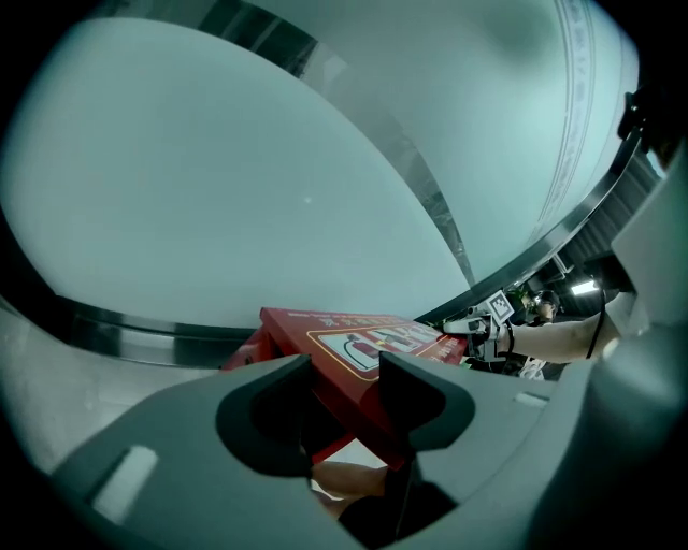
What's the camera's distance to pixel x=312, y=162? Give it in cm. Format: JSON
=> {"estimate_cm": 15.9}
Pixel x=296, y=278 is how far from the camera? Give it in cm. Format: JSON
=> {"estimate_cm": 32.5}
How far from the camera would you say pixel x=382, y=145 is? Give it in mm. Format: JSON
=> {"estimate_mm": 159}
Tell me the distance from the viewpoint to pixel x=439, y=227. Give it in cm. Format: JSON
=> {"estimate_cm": 32.3}
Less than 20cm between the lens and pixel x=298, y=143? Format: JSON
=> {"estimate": true}
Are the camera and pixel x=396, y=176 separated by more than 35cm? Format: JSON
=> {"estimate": false}
